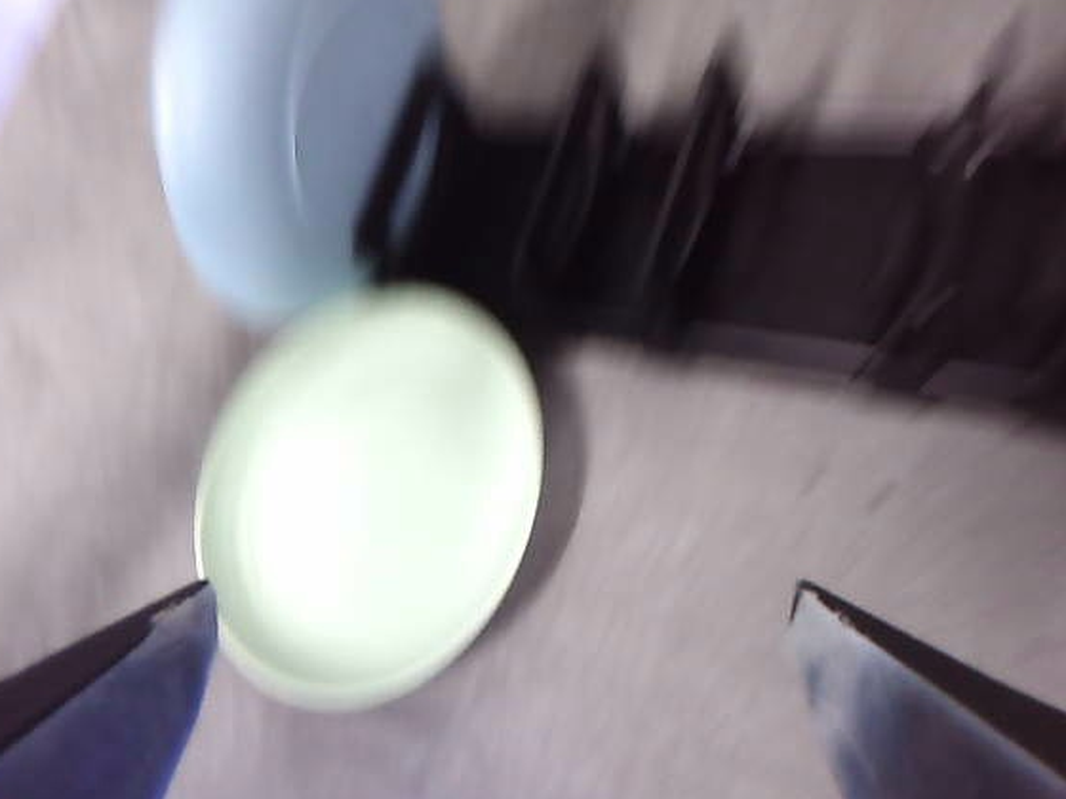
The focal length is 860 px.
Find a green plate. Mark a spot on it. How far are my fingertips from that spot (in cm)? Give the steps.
Where the fingertips would meet: pixel (505, 602), depth ≈ 13.4 cm
Green plate: pixel (370, 482), depth ≈ 44.5 cm
Ahead = object depth - fingertip depth = 44.5 - 13.4 = 31.1 cm
Right of the fingertips ≈ -7.1 cm
Down from the fingertips ≈ -0.2 cm
Distance = √(ahead² + right² + down²) = √(31.1² + (-7.1)² + (-0.2)²) = 31.9 cm
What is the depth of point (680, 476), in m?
0.37
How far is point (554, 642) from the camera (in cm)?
37.3
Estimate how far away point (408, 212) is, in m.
0.43
